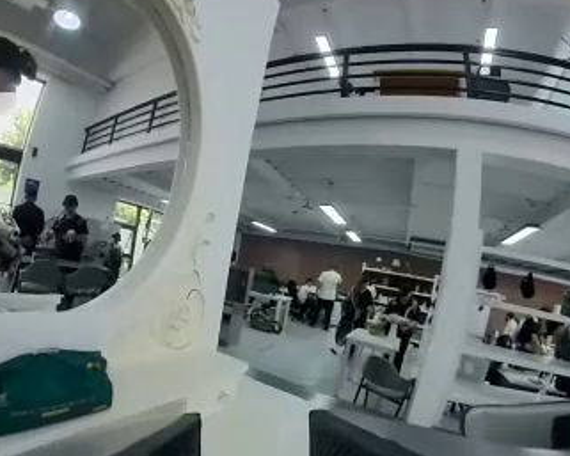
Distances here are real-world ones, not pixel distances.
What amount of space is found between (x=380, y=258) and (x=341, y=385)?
9.488 ft

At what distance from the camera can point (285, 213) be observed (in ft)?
15.961

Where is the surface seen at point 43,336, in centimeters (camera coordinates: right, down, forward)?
(-28.0, 11.5, 22.0)

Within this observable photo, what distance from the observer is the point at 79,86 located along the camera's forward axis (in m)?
4.483

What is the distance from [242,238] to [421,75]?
3.767 m

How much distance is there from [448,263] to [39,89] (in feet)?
22.758

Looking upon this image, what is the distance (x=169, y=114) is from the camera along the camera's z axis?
396.3 centimetres

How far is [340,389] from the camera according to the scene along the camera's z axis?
2.719 meters

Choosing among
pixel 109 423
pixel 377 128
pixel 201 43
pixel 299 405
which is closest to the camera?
pixel 109 423

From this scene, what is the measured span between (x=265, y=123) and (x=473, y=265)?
7.812 feet

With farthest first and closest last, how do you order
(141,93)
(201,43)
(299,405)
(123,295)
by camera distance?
1. (141,93)
2. (299,405)
3. (201,43)
4. (123,295)

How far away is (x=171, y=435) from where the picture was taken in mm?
63

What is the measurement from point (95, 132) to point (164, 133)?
254.5 centimetres

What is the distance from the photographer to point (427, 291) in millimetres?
4929

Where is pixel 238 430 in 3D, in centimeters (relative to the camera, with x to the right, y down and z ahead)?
(-7.7, 36.7, 39.5)

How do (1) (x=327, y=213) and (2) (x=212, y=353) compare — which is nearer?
(2) (x=212, y=353)

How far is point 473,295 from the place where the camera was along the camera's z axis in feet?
6.035

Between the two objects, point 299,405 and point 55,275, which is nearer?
point 299,405

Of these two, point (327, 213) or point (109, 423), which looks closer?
point (109, 423)

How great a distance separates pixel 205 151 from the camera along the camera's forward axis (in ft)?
1.740

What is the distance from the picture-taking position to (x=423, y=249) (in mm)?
5006

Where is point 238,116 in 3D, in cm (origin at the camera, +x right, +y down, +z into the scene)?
(-11.3, -29.2, 68.3)

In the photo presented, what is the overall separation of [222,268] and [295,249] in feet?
15.941
